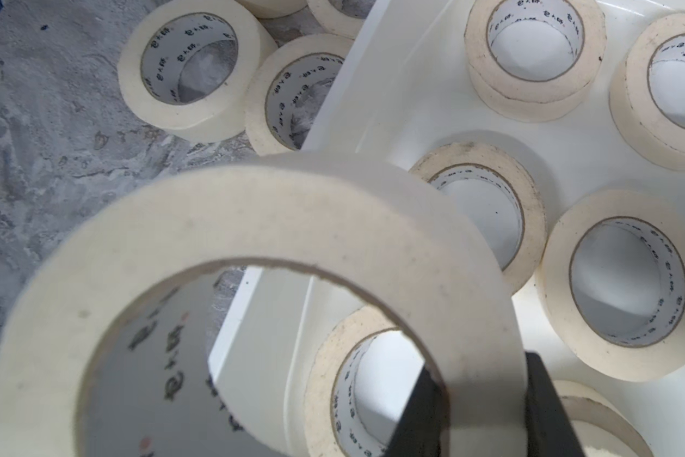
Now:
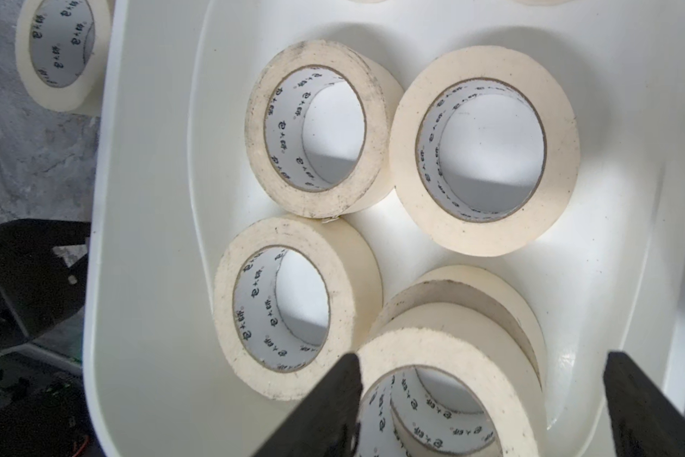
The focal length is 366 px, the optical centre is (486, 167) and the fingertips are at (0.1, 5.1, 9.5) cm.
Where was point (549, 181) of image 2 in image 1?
out of view
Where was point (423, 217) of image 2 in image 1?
[568, 329]
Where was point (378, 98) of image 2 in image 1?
[540, 211]
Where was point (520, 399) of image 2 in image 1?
out of view
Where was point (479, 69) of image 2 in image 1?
[635, 211]
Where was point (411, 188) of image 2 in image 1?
[561, 301]
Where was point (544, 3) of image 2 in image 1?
[667, 168]
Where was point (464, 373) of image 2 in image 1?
out of view
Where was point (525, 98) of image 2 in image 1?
[672, 245]
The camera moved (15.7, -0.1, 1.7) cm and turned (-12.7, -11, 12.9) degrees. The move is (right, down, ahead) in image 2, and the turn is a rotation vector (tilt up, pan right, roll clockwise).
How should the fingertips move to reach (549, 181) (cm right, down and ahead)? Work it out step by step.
Match in image 1: out of view, so can't triangulate
Depth ≈ 20.7 cm
Right of the camera = (x - centre x) × depth / focal length = (549 - 486) × 20.7 / 366 = 3.6 cm
Down from the camera = (y - centre y) × depth / focal length = (181 - 167) × 20.7 / 366 = 0.8 cm
Offset = (right, down, depth) - fingertips = (3.6, 0.8, 20.7) - (0.1, 5.1, 9.5) = (3.5, -4.3, 11.2) cm
Would the fingertips close on that exact spot? no
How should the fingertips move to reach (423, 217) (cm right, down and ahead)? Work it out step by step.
Match in image 1: (568, 329)
Lens distortion: small
Corrected for the turn = (568, 329) rotated by (12.7, 11, -12.9) degrees = (664, 218)
Disparity in x = 664 - 423 = 241 px
Pixels from centre = 664 - 486 = 178 px
Depth = (focal length × move right - pixels from centre × move ahead) / disparity = (366 × 15.7 - 178 × 1.7) / 241 = (5746.2 - 302.6) / 241 = 5443.6 / 241 = 22.6 cm
Right of the camera ≈ -3.9 cm
Down from the camera ≈ 2.8 cm
Offset = (right, down, depth) - fingertips = (-3.9, 2.8, 22.6) - (0.1, 5.1, 9.5) = (-4.0, -2.3, 13.1) cm
Would the fingertips close on that exact spot? no
